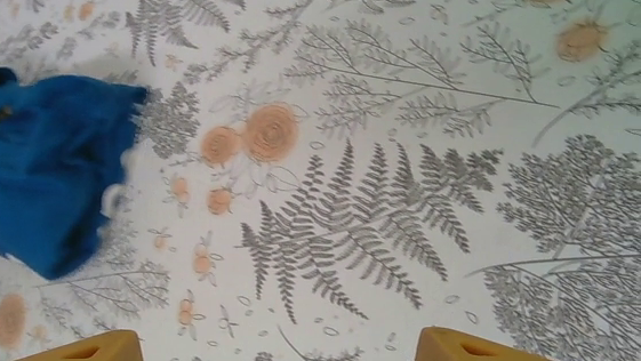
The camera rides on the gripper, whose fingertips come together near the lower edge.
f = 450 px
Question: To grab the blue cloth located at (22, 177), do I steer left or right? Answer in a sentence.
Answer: In this image, the blue cloth located at (22, 177) sits on the gripper's left.

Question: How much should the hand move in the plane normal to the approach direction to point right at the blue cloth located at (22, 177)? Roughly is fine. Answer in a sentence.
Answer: Aligning the claw with the blue cloth located at (22, 177) in gripper coordinates takes 0.18 m left and 0.06 m down.

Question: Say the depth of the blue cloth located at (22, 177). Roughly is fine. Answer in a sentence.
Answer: The distance from the camera to the blue cloth located at (22, 177) comes out to 0.32 m.

